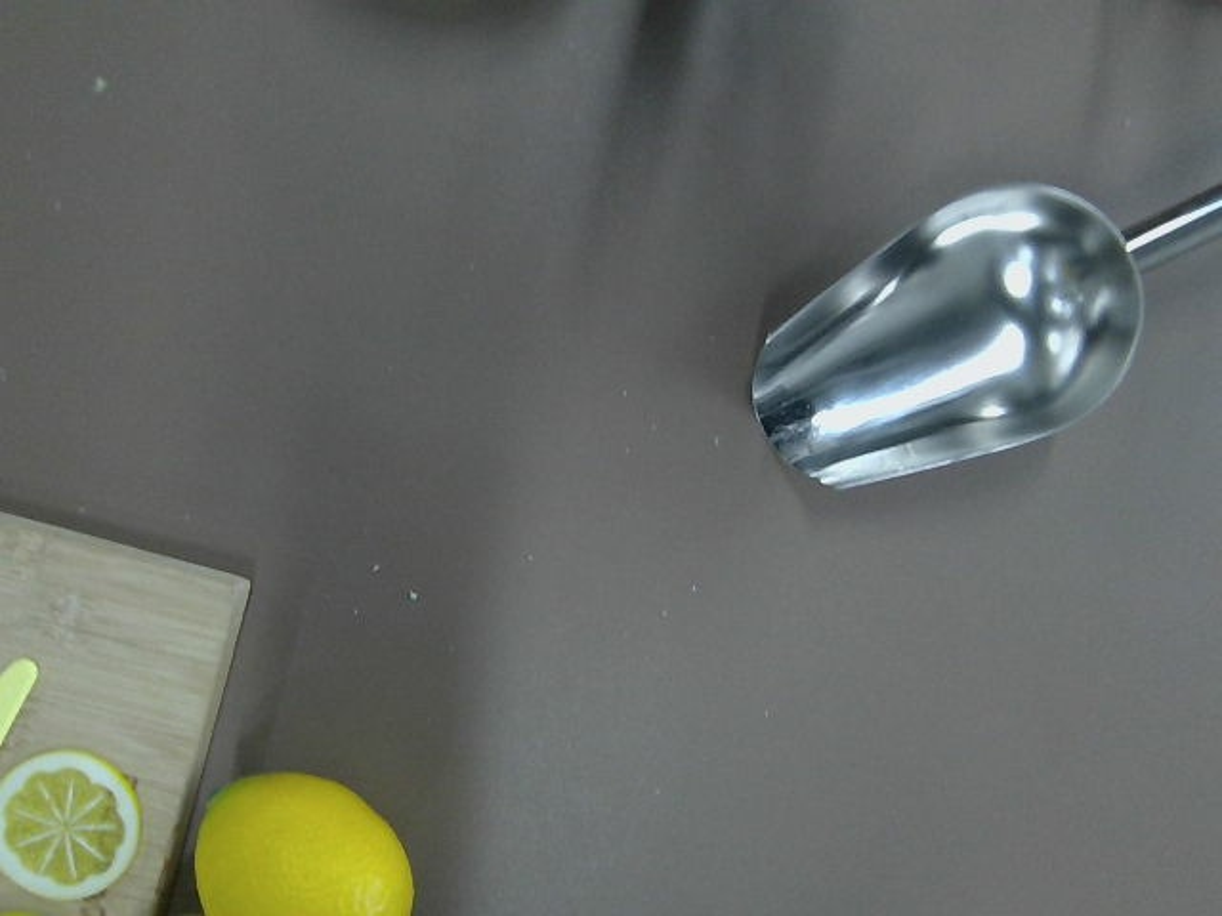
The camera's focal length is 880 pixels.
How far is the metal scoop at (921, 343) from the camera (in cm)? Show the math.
Actual span ≈ 16.6 cm
Edges: (752, 400), (1159, 264)
Apparent span = sqrt((1159 - 752)^2 + (400 - 264)^2) = 429 px
Distance = focal length * actual span / apparent span = 880 * 16.6 / 429 = 34.1 cm
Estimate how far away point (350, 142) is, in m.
0.372
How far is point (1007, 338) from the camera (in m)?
0.353
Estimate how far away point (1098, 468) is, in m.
0.384
